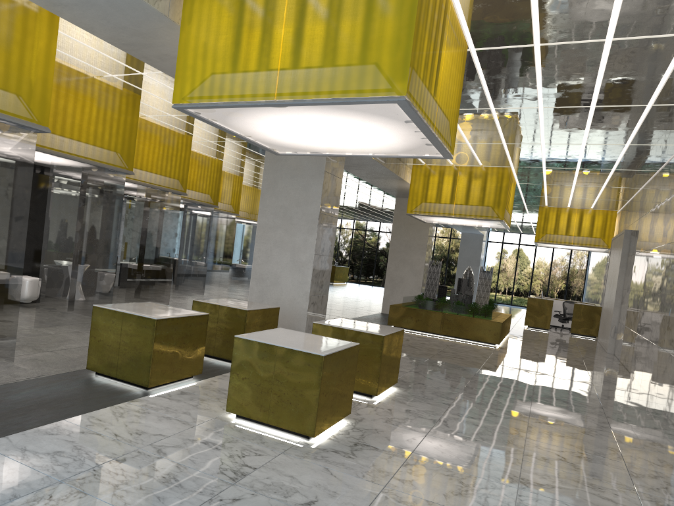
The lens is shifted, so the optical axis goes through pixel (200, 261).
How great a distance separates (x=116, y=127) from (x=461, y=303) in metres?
13.7

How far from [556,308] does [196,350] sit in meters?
27.3

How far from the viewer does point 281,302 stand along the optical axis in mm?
13869

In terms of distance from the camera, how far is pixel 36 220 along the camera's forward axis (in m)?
16.0

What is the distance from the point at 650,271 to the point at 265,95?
14358 mm

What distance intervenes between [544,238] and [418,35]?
25207mm

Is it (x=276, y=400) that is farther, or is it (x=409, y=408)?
(x=409, y=408)

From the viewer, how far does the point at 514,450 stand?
7.81 metres

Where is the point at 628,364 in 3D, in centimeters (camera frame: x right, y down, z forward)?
(1284, 310, 1688)

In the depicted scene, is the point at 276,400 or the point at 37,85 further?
the point at 37,85

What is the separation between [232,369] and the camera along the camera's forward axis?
302 inches

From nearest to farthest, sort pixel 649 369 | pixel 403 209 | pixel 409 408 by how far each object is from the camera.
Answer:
pixel 409 408
pixel 649 369
pixel 403 209

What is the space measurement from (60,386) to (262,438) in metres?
3.13

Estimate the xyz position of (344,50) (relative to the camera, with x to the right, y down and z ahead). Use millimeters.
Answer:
(1638, -2385, 6352)

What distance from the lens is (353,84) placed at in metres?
6.29

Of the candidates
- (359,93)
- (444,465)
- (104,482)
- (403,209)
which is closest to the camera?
(104,482)

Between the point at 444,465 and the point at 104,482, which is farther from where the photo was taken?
the point at 444,465

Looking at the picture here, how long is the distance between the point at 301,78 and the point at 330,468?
4.51m

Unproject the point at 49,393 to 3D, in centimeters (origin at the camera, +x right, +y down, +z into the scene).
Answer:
(-215, 185, 793)

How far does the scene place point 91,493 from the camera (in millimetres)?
5100

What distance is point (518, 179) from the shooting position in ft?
66.8

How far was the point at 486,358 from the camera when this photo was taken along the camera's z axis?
16.0 metres

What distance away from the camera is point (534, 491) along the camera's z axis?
6.40m
